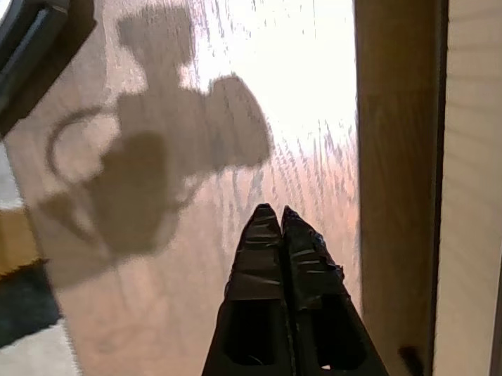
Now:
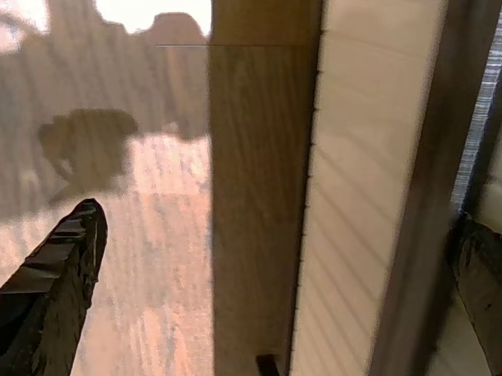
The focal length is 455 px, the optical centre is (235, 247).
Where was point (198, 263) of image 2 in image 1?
[349, 263]
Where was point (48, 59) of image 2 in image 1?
[247, 118]
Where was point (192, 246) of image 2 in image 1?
[345, 249]
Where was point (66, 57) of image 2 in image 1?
[259, 116]
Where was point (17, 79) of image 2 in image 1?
[227, 133]
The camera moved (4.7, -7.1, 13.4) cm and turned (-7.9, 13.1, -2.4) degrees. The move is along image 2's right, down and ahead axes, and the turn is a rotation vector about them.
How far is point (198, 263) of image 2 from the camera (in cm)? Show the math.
In image 1: (349, 263)
Lens distortion: small
Without the rotation = (349, 263) rotated by (7.9, -13.1, 2.4) degrees = (243, 203)
Disparity in y = 203 - 263 = -60 px
Pixels from centre = 203 - 247 = -44 px
Depth = (focal length · move down - pixels from centre · move ahead) / disparity = (455 · (-7.1) - (-44) · 13.4) / (-60) = (-3230.5 - (-589.6)) / (-60) = -2640.9 / (-60) = 44.0 cm
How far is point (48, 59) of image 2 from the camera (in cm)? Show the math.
In image 1: (247, 118)
Lens distortion: small
Without the rotation = (247, 118) rotated by (7.9, -13.1, 2.4) degrees = (147, 42)
Disparity in x = 147 - 48 = 99 px
Pixels from centre = 147 - 235 = -88 px
Depth = (focal length · move right - pixels from centre · move ahead) / disparity = (455 · 4.7 - (-88) · 13.4) / 99 = (2138.5 - (-1179.2)) / 99 = 3317.7 / 99 = 33.5 cm
